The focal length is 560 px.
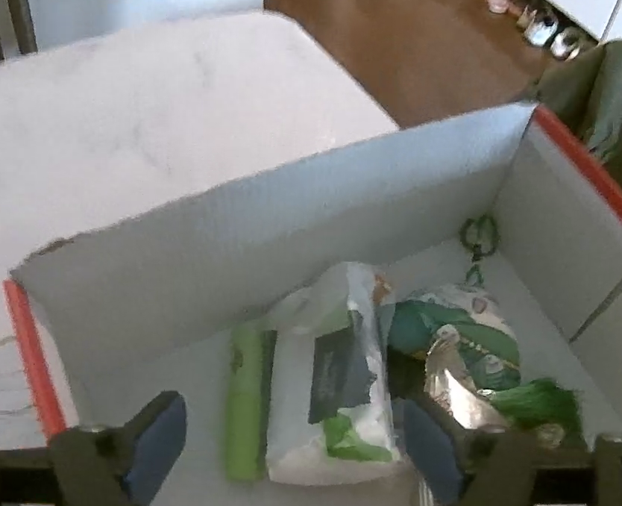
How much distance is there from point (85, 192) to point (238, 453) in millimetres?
197

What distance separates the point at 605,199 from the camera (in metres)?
0.242

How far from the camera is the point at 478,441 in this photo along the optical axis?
0.093 metres

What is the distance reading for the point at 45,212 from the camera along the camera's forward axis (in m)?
0.325

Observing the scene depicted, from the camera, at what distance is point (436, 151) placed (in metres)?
0.260

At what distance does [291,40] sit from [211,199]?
27.8 cm

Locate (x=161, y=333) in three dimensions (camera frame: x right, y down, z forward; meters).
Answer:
(-0.076, 0.041, 0.267)

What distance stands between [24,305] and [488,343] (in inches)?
8.32

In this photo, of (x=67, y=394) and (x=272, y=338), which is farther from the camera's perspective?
(x=272, y=338)

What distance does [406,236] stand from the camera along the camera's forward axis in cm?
30.9

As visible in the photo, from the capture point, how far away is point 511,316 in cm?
30.9

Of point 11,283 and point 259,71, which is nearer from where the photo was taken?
point 11,283

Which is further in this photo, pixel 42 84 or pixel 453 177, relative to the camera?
pixel 42 84

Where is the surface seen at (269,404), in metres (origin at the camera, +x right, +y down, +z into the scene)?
(-0.021, 0.075, 0.266)

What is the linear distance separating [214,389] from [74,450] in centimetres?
19.5

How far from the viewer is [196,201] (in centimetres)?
21.4

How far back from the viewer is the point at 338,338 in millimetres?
248
